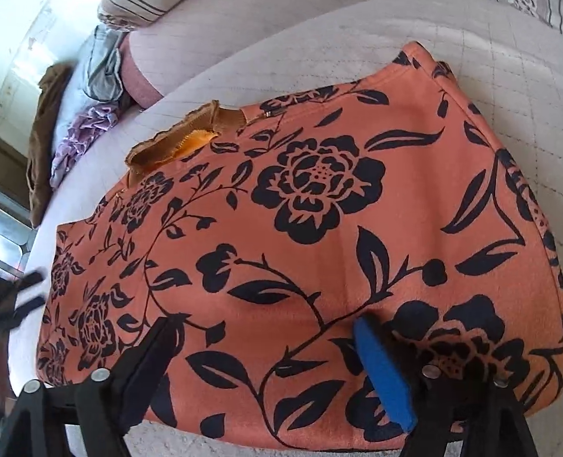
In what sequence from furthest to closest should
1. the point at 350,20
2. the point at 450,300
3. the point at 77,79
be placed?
the point at 77,79, the point at 350,20, the point at 450,300

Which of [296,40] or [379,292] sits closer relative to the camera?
[379,292]

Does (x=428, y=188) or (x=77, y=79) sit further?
(x=77, y=79)

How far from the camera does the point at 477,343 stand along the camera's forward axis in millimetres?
71

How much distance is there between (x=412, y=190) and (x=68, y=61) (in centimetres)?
106.3

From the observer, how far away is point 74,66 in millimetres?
549

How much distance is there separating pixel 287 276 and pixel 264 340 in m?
0.03

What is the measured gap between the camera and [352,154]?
13.2 cm

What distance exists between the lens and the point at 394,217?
107 mm

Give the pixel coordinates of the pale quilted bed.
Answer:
(518,91)

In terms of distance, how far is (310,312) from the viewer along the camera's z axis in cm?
10.3

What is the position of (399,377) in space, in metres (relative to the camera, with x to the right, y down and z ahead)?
(0.035, 0.042, 0.063)

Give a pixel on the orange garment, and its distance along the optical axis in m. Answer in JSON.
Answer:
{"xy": [301, 222], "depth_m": 0.124}

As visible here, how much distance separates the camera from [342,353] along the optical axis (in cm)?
9.0

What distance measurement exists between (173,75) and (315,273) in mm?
523

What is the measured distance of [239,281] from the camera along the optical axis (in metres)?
0.12

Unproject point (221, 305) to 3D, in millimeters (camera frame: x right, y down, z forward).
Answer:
(-26, 34, 114)

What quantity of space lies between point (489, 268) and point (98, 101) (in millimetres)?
868

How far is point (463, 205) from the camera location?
96 millimetres
